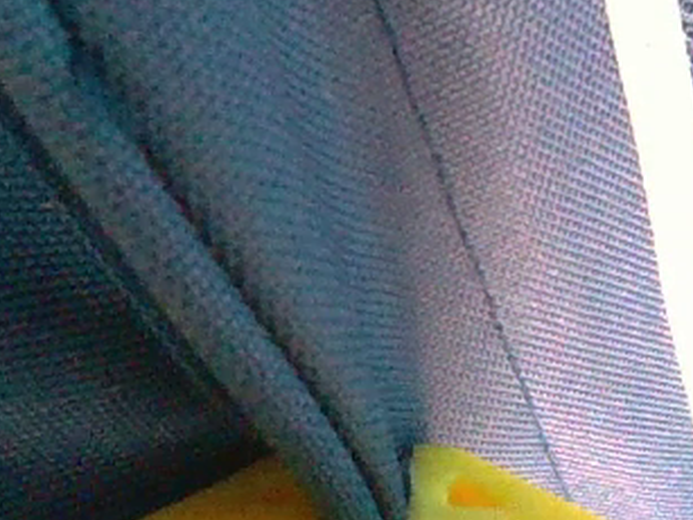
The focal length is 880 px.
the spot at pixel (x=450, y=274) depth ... 9.6 centimeters
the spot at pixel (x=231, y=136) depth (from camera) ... 6.8 centimeters
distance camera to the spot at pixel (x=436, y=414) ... 9.8 centimeters
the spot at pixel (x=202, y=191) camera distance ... 6.7 centimeters
